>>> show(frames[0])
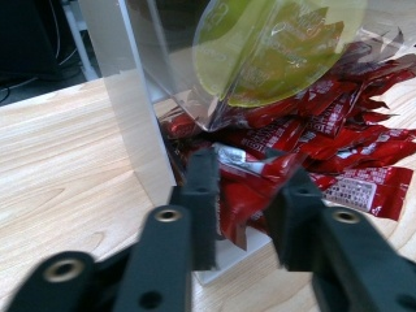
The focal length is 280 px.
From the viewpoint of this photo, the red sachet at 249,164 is 94 mm away.
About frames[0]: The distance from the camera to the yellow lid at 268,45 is 80 mm.
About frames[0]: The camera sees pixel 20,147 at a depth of 292 mm.
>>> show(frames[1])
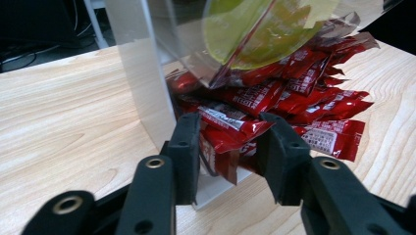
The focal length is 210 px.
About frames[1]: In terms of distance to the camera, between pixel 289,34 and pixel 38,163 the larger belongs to pixel 38,163.
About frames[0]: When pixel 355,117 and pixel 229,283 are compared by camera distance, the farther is pixel 229,283.
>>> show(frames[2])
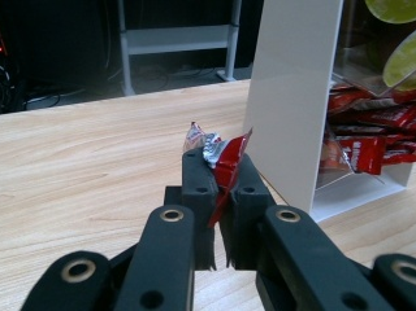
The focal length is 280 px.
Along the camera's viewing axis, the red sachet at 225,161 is 94 mm out.
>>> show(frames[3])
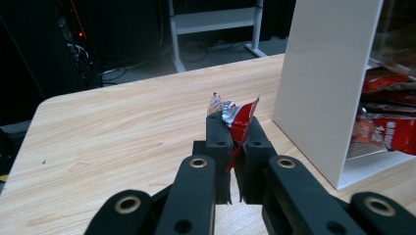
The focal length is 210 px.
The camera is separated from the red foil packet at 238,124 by 92 mm.
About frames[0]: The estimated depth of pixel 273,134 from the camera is 113 mm.
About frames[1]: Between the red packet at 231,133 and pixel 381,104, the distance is 299 mm.
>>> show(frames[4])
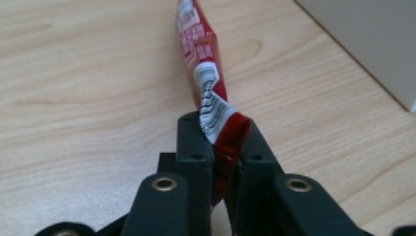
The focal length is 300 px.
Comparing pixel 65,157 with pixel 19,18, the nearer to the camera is pixel 65,157.
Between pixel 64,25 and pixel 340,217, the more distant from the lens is pixel 64,25.
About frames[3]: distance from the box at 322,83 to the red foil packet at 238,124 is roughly 155 mm
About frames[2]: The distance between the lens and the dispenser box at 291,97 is 250 mm.
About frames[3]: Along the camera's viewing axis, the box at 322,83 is 207 mm out.
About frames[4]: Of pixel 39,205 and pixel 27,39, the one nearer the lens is pixel 39,205.
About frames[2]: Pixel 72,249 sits 226 mm from the camera.
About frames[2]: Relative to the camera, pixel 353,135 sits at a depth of 241 mm.
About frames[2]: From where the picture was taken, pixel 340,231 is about 270 mm away.
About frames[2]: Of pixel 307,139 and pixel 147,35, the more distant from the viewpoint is pixel 147,35.
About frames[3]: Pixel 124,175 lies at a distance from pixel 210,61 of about 1717 mm.
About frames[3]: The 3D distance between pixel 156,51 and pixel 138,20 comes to 235 mm.
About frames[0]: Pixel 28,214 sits 233 mm from the camera.
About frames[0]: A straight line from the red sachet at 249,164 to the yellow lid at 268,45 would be 37 mm long.
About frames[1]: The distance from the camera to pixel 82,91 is 282 mm.
